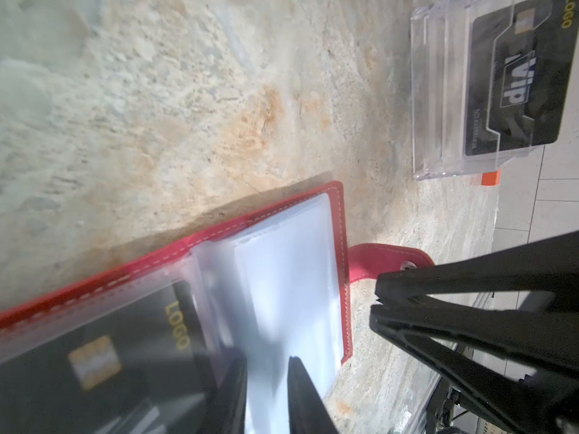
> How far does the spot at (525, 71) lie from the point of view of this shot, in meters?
0.18 m from the camera.
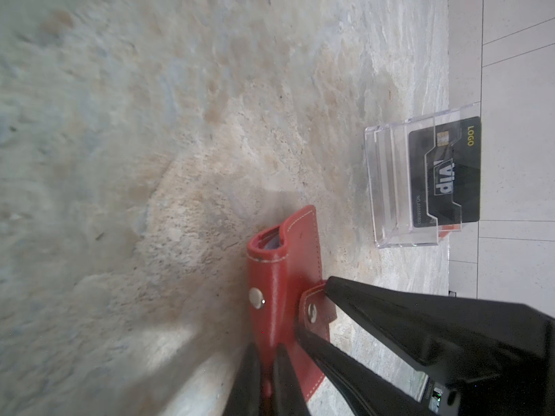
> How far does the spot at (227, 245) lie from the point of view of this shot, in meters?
0.10 m from the camera.
